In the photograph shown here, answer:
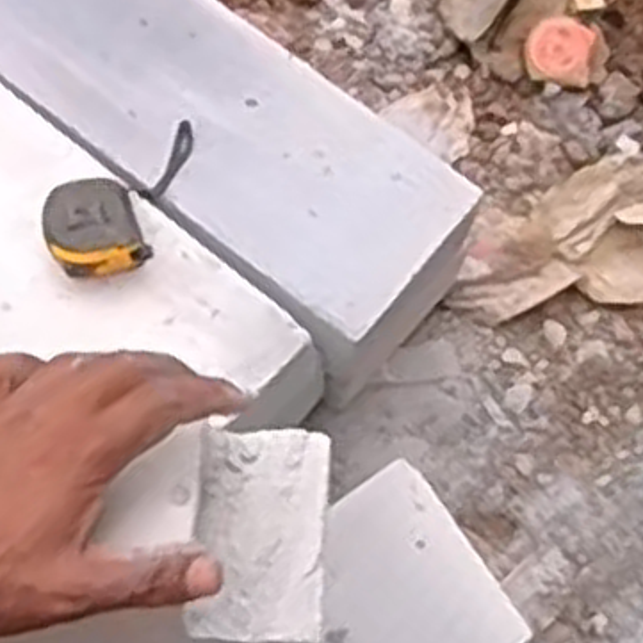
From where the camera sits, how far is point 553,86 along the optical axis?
156.9cm

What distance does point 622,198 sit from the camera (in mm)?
1460

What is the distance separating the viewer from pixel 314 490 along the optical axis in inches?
22.12

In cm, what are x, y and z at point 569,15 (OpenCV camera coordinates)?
(31.9, -39.4, 159.5)

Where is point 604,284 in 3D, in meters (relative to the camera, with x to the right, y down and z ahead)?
(0.328, -0.043, 1.426)

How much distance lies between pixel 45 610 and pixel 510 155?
1148mm

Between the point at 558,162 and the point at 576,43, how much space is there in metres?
0.16

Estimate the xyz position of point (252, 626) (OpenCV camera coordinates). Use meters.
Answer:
(-0.029, 0.129, 0.528)

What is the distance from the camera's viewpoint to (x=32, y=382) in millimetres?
519

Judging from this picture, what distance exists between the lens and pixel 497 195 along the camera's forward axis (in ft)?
4.85

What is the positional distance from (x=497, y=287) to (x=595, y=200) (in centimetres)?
17.3

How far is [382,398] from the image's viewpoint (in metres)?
1.32

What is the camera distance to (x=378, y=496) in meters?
1.15

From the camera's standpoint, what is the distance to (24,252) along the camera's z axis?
3.552ft

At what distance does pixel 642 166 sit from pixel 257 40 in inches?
20.83

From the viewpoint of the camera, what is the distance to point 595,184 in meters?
1.46
